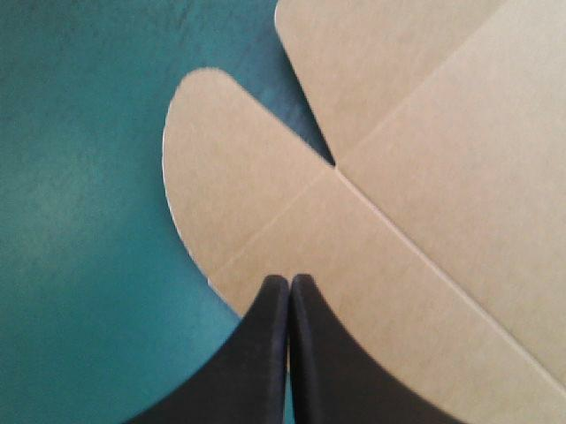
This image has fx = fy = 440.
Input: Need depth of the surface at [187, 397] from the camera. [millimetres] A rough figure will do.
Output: 66 millimetres
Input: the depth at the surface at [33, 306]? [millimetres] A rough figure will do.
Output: 262 millimetres
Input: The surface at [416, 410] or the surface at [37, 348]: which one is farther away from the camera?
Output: The surface at [37, 348]
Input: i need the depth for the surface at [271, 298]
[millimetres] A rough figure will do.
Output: 102 millimetres
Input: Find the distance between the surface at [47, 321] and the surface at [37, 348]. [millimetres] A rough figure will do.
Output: 16 millimetres
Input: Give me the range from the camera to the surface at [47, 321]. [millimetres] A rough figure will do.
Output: 260 millimetres
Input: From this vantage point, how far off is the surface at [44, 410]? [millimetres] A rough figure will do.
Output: 253 millimetres
